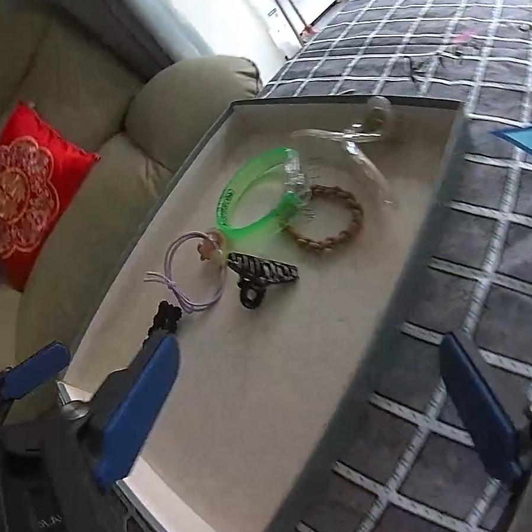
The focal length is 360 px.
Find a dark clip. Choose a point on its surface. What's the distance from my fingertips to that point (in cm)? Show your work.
Where the fingertips would meet: pixel (309, 338), depth: about 12.9 cm
Dark clip: pixel (256, 273), depth: about 20.8 cm
Ahead = object depth - fingertip depth = 20.8 - 12.9 = 7.9 cm
Right of the fingertips: about -3.0 cm
Down from the fingertips: about -1.6 cm
Total distance = sqrt(ahead^2 + right^2 + down^2) = sqrt(7.9^2 + (-3.0)^2 + (-1.6)^2) = 8.6 cm
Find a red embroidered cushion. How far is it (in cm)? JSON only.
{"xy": [33, 174], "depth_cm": 71.6}
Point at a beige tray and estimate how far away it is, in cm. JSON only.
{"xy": [250, 417], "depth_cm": 18.2}
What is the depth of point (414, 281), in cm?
17.0
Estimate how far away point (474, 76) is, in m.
0.250
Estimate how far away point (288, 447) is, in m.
0.165
